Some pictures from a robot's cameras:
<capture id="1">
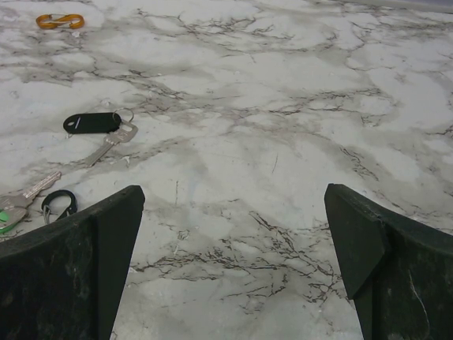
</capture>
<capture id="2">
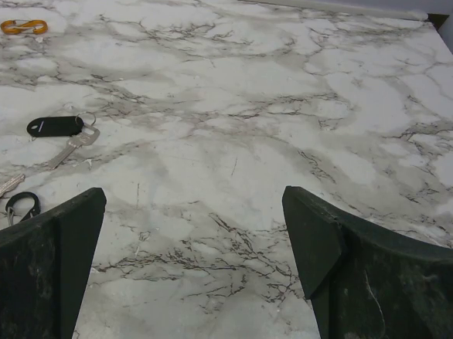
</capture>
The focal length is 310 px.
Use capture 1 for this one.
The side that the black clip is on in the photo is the left.
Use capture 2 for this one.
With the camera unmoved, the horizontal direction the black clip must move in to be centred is right.
